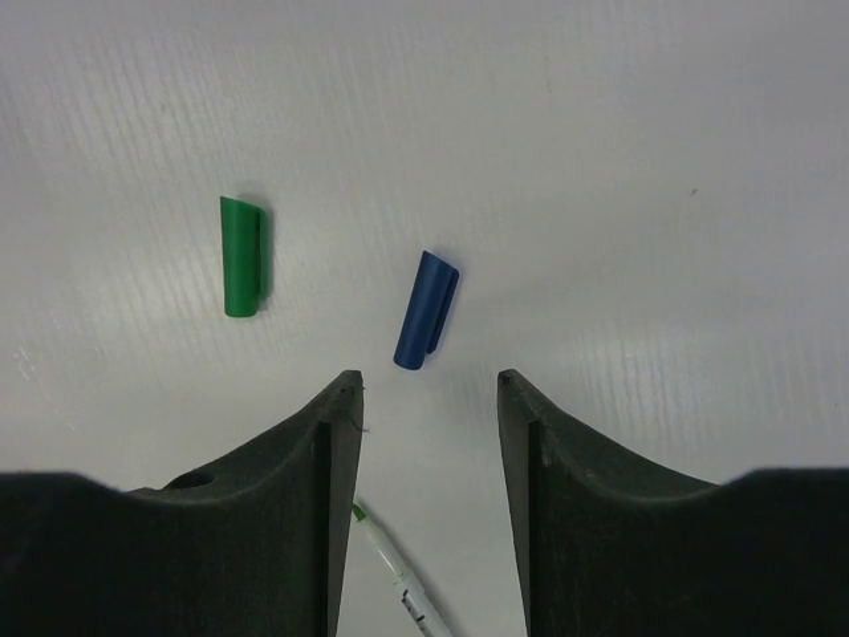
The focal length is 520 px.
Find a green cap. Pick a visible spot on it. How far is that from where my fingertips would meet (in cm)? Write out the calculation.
Where the fingertips would meet: at (429, 381), depth ~ 15.0 cm
Green cap: at (243, 219), depth ~ 17.7 cm
Ahead = object depth - fingertip depth = 17.7 - 15.0 = 2.7 cm
Right of the fingertips ~ -6.4 cm
Down from the fingertips ~ -5.2 cm
Distance = sqrt(ahead**2 + right**2 + down**2) = sqrt(2.7**2 + (-6.4)**2 + (-5.2)**2) = 8.7 cm
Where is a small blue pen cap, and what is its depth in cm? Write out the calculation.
Pixel: (434, 285)
Edges: (411, 370), (442, 260)
Apparent size = sqrt((442 - 411)**2 + (370 - 260)**2) = 114 px
True size ~ 4.1 cm
Depth = focal length * true size / apparent size = 520 * 4.1 / 114 = 18.7 cm
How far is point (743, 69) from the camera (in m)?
0.17
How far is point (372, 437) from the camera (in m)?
0.20
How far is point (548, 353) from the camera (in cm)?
19.1
